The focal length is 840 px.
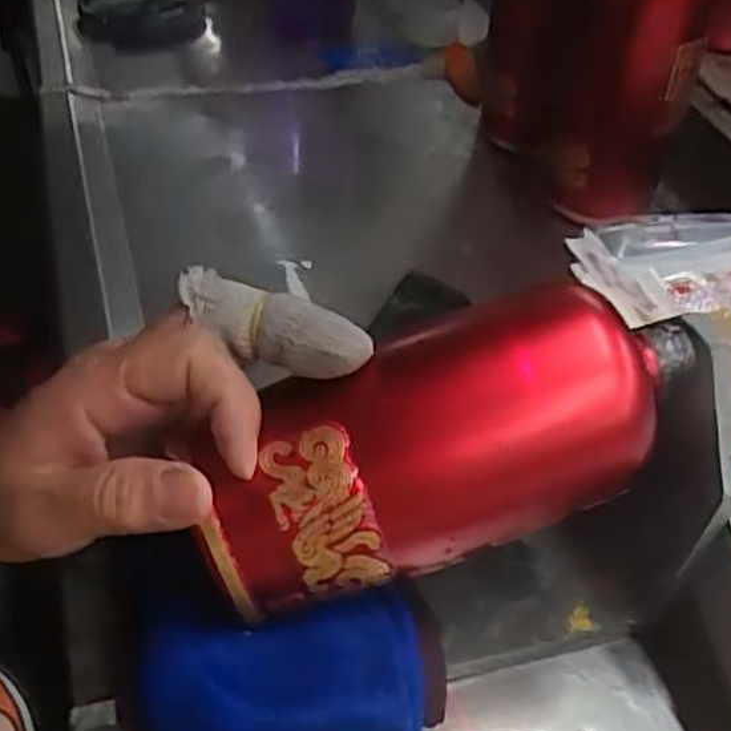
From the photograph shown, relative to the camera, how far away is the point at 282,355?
276 millimetres

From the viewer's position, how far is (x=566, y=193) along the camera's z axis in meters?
0.622

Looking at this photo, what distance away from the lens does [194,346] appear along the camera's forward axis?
262mm

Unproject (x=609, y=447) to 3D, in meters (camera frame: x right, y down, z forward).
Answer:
(0.088, 0.031, 0.300)

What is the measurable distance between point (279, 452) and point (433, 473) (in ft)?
0.178

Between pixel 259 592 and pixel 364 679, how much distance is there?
48 millimetres

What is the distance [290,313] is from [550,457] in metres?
0.104

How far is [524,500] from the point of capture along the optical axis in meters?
0.300

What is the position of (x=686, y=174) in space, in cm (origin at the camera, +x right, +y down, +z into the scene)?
(24.0, -13.4, 66.0)

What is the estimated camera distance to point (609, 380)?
300mm

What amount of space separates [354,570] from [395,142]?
0.528 meters

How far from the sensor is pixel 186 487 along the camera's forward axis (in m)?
0.251

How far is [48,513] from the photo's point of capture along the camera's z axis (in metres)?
0.259

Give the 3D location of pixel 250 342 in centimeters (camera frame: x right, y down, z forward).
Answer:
(-3.6, -0.5, 27.8)

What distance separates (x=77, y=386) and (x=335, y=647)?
12.2cm

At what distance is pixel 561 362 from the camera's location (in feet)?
0.975

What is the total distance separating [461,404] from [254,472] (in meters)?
0.074

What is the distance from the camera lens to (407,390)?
28.9cm
